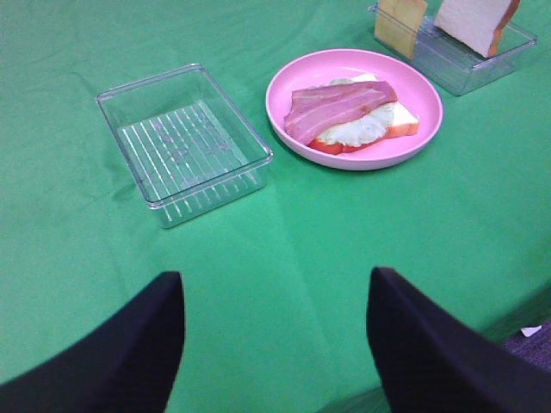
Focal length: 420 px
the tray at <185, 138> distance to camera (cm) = 51
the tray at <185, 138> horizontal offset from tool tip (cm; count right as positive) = -10
